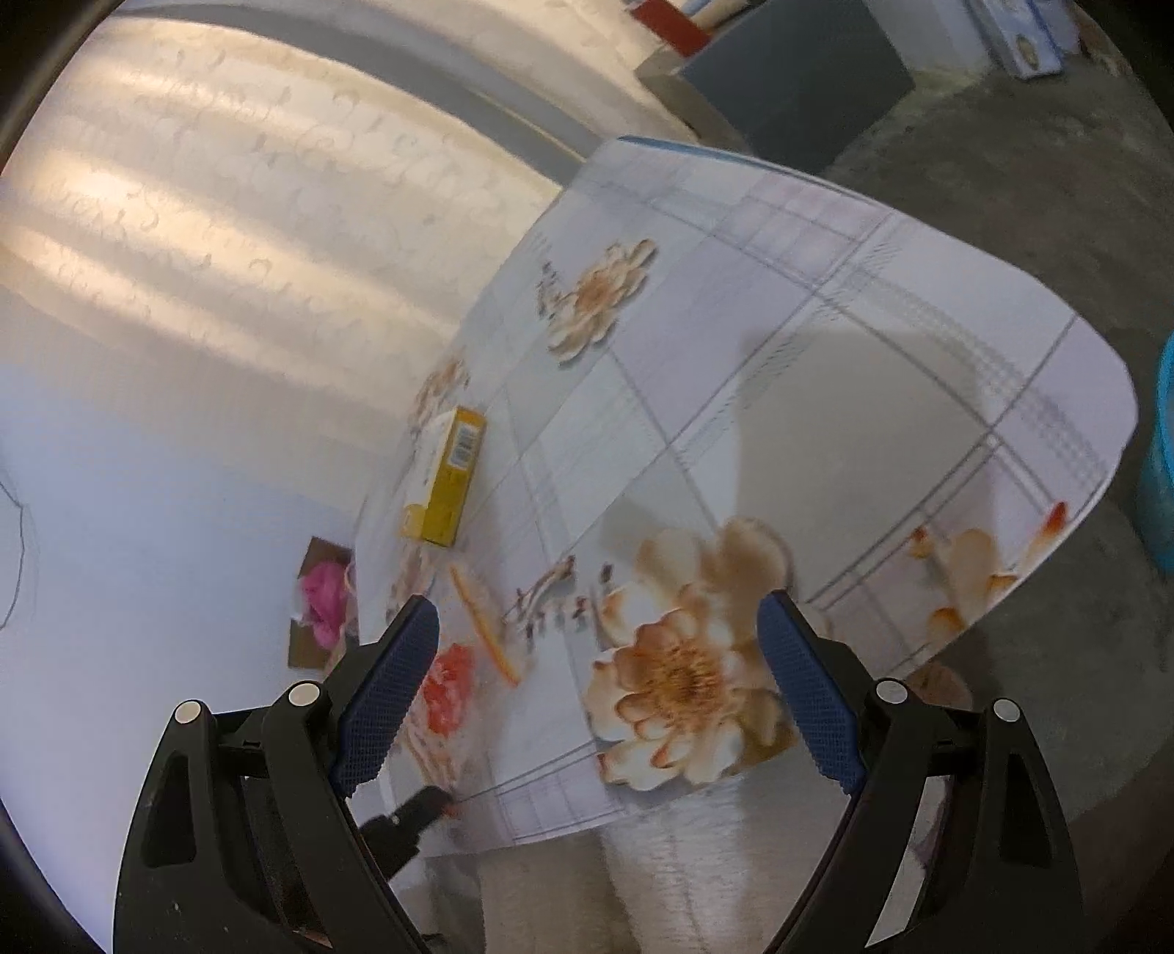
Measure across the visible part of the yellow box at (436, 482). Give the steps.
True size ≈ 11.3 cm
Opposite edges: (421, 539), (458, 407)
Size in pixels = sqrt((458 - 421)^2 + (539 - 407)^2) = 137 px
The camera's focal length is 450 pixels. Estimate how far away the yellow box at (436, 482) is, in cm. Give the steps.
Distance from the camera = focal length * true size / size in pixels = 450 * 11.3 / 137 = 37.1 cm
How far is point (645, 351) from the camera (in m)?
0.244
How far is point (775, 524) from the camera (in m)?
0.150
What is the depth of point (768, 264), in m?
0.191
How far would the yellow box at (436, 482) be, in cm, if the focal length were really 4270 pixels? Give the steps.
Distance from the camera = focal length * true size / size in pixels = 4270 * 11.3 / 137 = 352.2 cm
